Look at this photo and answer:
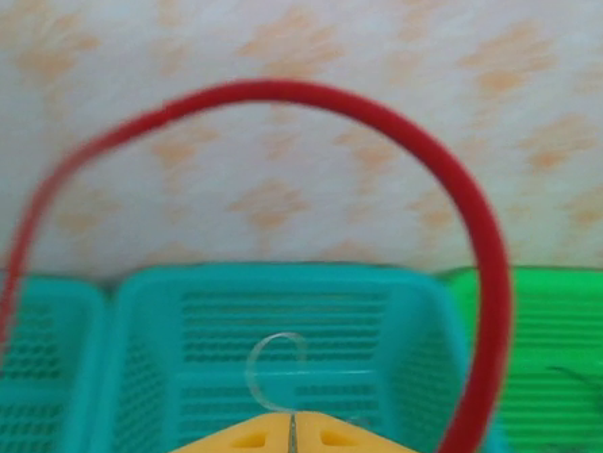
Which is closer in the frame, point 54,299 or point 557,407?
point 54,299

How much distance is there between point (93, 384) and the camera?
13.31 inches

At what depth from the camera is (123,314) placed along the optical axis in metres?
0.377

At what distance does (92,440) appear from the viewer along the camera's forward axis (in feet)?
1.020

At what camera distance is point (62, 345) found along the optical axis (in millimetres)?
412

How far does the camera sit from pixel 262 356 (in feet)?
1.528

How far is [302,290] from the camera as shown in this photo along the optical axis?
433 millimetres

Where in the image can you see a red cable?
(481, 253)

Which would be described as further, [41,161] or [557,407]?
[557,407]

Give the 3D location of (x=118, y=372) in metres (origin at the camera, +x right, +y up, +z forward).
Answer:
(-0.122, -0.097, 0.346)

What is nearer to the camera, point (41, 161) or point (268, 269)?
point (41, 161)

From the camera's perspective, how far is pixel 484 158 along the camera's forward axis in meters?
0.409

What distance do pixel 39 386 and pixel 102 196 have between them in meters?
0.179

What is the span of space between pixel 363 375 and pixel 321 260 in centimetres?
11.6

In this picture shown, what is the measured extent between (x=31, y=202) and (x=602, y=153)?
1.417 feet

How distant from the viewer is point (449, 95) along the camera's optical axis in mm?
365

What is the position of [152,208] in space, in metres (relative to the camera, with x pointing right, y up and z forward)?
(-0.110, 0.013, 0.388)

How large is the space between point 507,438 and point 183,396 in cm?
28.3
